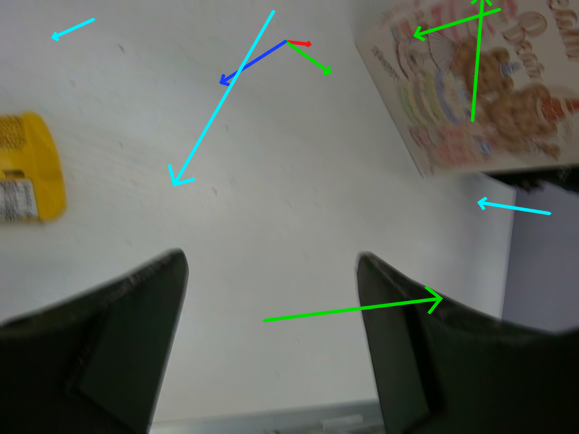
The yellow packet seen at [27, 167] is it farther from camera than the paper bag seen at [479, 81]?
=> nope
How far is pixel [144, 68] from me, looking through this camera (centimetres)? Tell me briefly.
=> It's 25.8 centimeters away.
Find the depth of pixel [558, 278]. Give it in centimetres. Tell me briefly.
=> I'd estimate 68.5 centimeters.
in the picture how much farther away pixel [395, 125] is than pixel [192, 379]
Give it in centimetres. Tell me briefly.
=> About 16.8 centimeters further away.
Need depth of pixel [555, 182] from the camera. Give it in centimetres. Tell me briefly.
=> 49.6 centimeters, roughly.
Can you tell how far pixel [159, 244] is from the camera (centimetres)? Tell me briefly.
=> I'd say 27.0 centimeters.
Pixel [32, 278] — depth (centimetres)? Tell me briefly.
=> Depth: 22.0 centimeters.
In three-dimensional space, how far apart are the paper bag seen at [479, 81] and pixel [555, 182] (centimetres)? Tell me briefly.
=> I get 25.4 centimeters.
